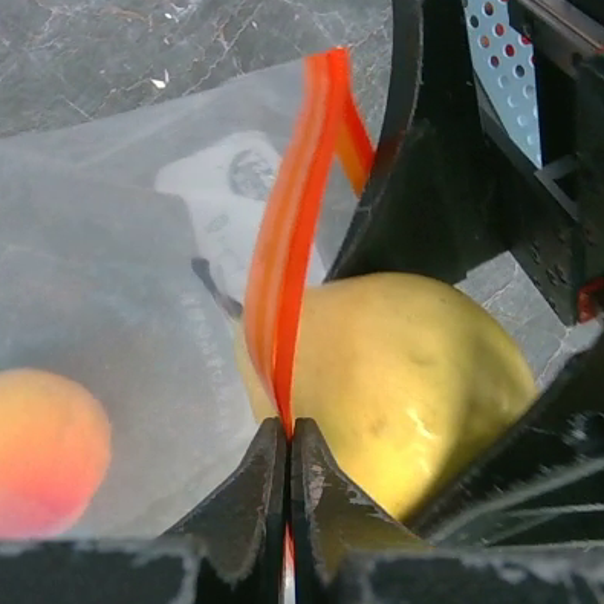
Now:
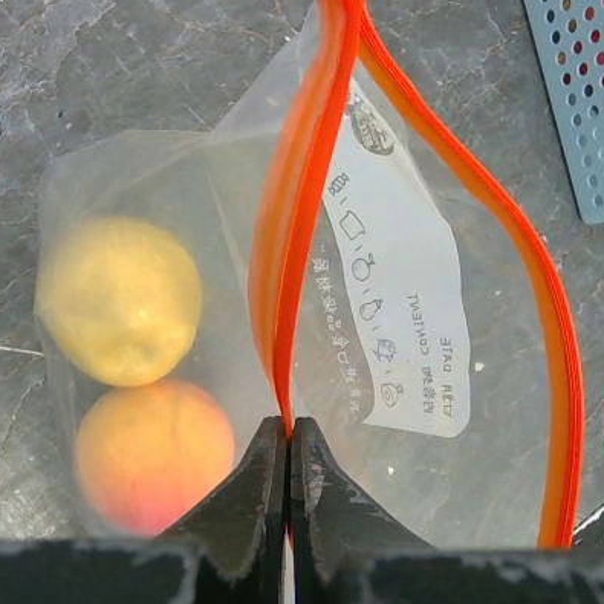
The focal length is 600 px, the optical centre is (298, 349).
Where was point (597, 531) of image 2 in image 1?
hidden
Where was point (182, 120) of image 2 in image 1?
[61, 113]
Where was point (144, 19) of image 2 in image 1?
[4, 7]
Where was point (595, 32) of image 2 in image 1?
out of view
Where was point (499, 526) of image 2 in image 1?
hidden
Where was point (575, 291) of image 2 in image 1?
hidden
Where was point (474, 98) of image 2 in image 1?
[379, 60]
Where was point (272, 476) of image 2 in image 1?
on the gripper
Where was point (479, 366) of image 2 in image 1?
hidden
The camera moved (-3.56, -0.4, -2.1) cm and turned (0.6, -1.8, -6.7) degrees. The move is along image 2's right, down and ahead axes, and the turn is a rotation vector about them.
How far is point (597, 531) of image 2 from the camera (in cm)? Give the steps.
Same point in image 1: hidden, so can't triangulate
Depth ≈ 45.5 cm
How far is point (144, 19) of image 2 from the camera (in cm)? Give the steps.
Same point in image 1: (4, 7)
Lens distortion: small
Corrected for the turn = (4, 7) rotated by (-0.6, 1.8, 6.7) degrees = (69, -10)
Parallax in x = 69 − 144 = -75 px
Pixels from centre = 69 − 298 = -229 px
Depth = (focal length × move right − pixels from centre × move ahead) / parallax = (600 × (-3.56) − (-229) × (-2.1)) / (-75) = (-2136 − 480.9) / (-75) = -2616.9 / (-75) = 34.9 cm
